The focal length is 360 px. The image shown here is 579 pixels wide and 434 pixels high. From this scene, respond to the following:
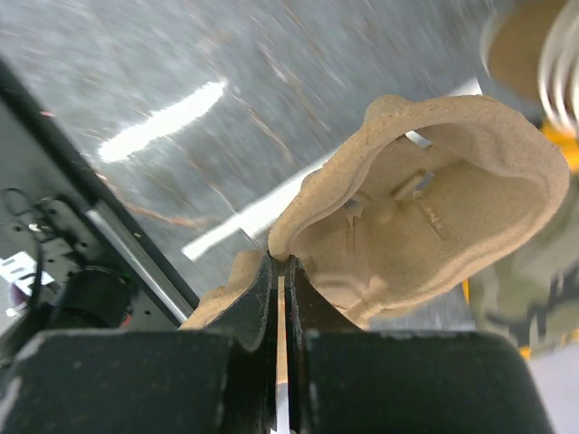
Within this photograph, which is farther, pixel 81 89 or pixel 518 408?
pixel 81 89

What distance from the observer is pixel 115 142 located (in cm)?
29.6

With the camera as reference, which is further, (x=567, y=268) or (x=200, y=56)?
(x=567, y=268)

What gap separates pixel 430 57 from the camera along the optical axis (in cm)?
27.7

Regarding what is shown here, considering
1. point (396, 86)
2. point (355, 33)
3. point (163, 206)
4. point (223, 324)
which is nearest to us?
point (223, 324)

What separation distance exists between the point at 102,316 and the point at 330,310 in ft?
0.929

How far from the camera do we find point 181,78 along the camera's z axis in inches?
10.78

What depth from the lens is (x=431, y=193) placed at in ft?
0.533

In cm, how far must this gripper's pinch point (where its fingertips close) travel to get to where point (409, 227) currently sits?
6.7

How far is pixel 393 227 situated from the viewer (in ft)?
0.572

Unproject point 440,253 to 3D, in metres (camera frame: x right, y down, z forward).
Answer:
(0.072, 0.017, 0.166)

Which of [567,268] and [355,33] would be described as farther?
[567,268]

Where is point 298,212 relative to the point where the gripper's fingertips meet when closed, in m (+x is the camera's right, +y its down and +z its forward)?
(0.005, -0.023, -0.024)

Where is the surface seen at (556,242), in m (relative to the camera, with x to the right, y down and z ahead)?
(0.255, 0.024, 0.331)

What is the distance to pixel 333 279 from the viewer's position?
0.158 metres

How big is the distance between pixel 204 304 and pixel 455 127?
12.8cm

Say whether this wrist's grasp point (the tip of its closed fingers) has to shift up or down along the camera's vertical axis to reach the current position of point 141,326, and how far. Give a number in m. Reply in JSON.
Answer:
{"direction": "down", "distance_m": 0.102}

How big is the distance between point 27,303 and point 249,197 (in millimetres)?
265

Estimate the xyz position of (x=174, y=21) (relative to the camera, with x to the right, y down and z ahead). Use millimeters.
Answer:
(-82, -142, 254)

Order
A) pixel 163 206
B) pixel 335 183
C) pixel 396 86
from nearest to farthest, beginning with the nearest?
pixel 335 183
pixel 396 86
pixel 163 206

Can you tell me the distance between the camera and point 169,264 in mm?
367

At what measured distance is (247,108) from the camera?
28.9cm

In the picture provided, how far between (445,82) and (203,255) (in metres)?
0.271

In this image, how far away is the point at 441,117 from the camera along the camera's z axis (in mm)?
101

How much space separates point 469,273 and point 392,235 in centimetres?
3.9

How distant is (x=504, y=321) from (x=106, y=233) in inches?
16.64

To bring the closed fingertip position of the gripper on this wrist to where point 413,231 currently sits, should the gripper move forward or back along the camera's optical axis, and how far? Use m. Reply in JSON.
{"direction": "forward", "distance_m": 0.022}
